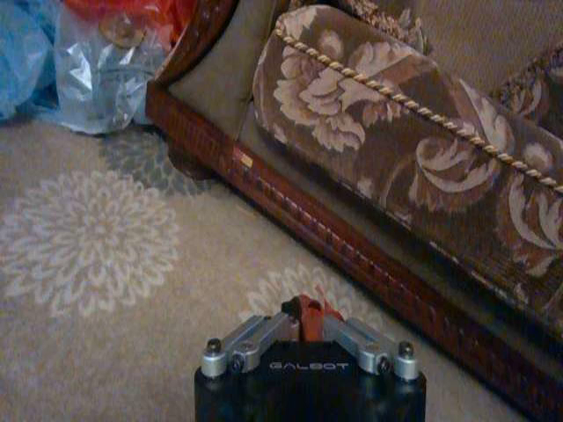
- depth to the point at (537,30): 110.2 cm
- farther target (the point at (202,333), the point at (120,200)): the point at (120,200)
- the point at (84,345) depth value: 47.6 cm
- d(the point at (278,253), the point at (537,30)): 120.3 cm
- the point at (500,273) depth: 52.2 cm
- range the point at (98,372) to the point at (202,333): 17.7 cm
- closer to viewer the point at (278,253) vs the point at (98,372): the point at (98,372)
